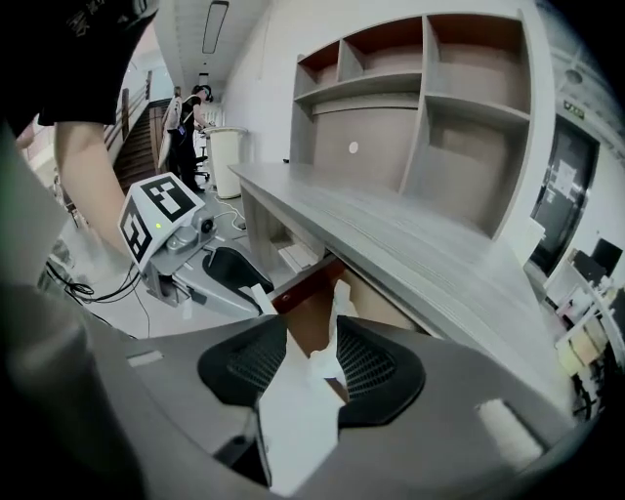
Distance of pixel (181, 221) from the lens? Tell me briefly. Answer: The distance between the lens and pixel (181, 221) is 12.9 cm.
Checking: how far is pixel (181, 221) from pixel (197, 236)? Tell me briefly. Answer: From pixel (181, 221) to pixel (197, 236) it is 2.7 cm.
depth from camera for pixel (319, 298)
Tell me briefly. Answer: Looking through the camera, pixel (319, 298) is about 23.1 cm away.
